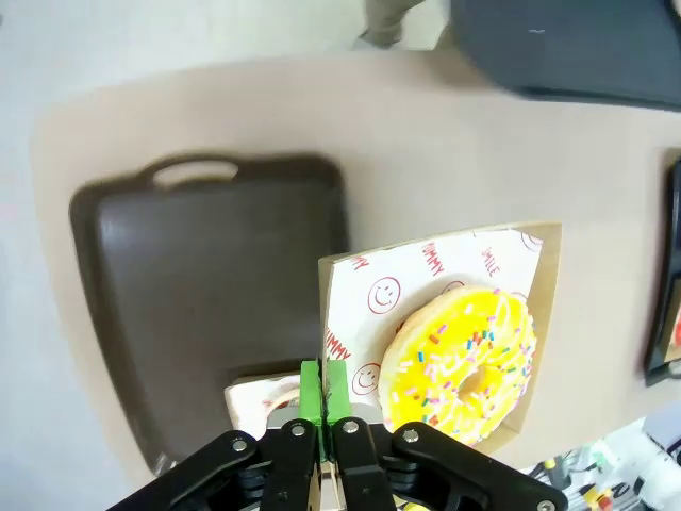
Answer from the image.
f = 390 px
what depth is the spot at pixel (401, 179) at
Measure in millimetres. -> 384 mm
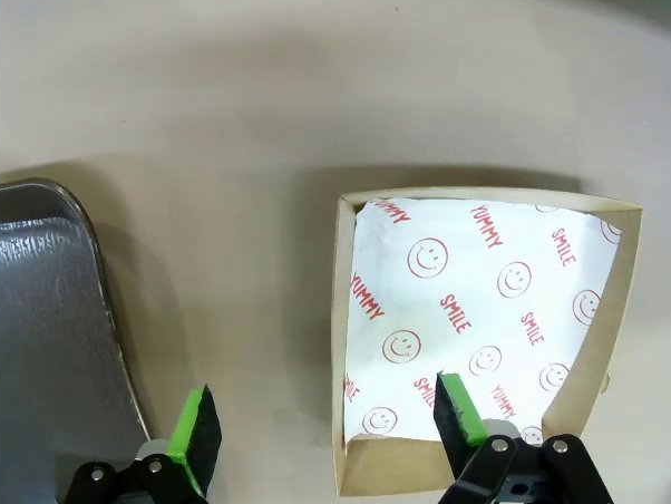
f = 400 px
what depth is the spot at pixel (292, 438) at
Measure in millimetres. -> 198 mm
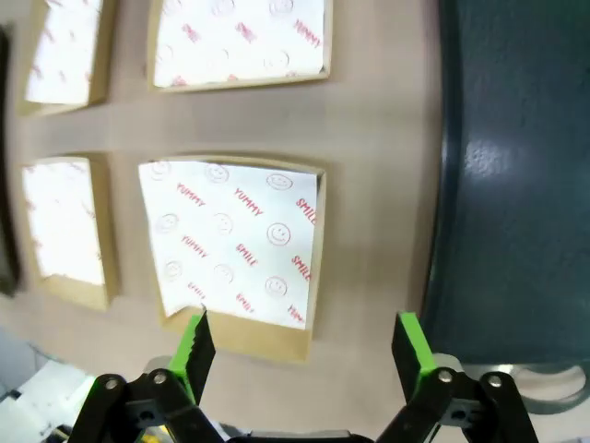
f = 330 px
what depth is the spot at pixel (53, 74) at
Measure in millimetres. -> 252 mm
